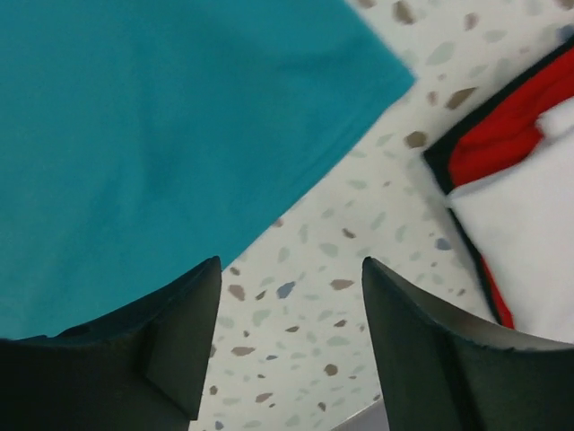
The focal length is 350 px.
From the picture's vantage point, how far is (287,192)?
0.284 meters

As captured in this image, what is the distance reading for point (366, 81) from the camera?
0.842ft

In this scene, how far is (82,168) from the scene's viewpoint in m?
0.250

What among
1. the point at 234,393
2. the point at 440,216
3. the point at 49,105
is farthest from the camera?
the point at 234,393

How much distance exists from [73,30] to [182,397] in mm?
227

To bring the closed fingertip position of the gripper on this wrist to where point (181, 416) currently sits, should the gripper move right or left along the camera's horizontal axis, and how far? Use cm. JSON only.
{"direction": "left", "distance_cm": 3.0}

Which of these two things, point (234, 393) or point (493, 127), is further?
point (234, 393)

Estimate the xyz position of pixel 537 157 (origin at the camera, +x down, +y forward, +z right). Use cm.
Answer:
(-3.9, 21.5, 15.0)

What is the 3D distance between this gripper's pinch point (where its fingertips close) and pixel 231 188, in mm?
141

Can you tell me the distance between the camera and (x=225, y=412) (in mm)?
387

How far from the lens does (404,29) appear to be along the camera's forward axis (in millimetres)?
245

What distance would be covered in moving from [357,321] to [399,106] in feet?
0.693

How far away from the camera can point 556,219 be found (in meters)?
0.238

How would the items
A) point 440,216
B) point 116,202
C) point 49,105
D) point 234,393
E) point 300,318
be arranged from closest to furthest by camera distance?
point 49,105 < point 116,202 < point 440,216 < point 300,318 < point 234,393

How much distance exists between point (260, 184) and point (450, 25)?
0.589ft

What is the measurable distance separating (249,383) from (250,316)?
0.301 feet

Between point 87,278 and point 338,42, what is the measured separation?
0.267 metres

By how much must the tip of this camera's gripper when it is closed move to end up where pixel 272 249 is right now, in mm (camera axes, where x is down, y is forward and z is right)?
(6, 157, -18)

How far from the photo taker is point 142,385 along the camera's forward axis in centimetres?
7.2

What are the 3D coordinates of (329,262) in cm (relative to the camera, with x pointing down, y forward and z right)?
(3.8, 32.2, 3.2)

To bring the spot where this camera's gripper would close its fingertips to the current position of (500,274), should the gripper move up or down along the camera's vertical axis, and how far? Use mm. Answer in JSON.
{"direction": "down", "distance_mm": 22}

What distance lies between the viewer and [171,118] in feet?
0.805

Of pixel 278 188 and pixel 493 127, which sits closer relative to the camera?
pixel 493 127

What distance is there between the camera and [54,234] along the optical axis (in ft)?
0.876

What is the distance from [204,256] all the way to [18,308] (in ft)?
0.520

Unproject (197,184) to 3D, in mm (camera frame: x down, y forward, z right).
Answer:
(-28, 269, -74)

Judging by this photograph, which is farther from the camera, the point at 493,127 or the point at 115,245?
the point at 115,245
